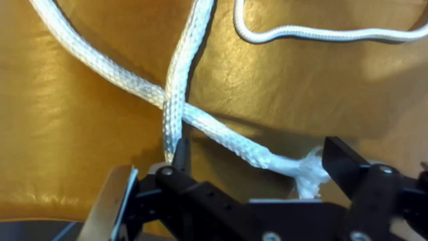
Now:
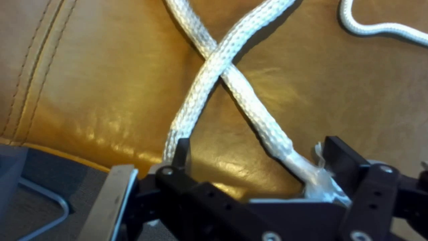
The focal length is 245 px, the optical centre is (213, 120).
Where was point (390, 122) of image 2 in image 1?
[302, 120]
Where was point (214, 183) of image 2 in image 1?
hidden
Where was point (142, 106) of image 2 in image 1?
[72, 160]
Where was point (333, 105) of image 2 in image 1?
[248, 117]
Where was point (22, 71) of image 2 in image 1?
out of view
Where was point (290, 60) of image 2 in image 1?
[198, 84]
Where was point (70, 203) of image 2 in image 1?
hidden
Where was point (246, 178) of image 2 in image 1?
hidden
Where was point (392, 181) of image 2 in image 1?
on the gripper
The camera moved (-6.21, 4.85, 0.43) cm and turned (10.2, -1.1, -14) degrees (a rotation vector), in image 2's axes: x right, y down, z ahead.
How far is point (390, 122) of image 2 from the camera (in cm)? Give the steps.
Match in image 1: (302, 120)
Lens distortion: small
With the camera's turn undone = (302, 120) rotated by (-10.2, 1.1, 14) degrees = (301, 187)
Parallax in x = 301 − 390 = -89 px
Pixels from centre = 301 − 213 = 88 px
Depth = (focal length × move right − pixels from centre × move ahead) ÷ parallax = (245 × (-6.21) − 88 × 0.43) ÷ (-89) = (-1521.45 − 37.84) ÷ (-89) = -1559.29 ÷ (-89) = 17.5 cm
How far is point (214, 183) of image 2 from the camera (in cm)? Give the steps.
Match in image 1: hidden, so can't triangulate
Depth ≈ 17.7 cm
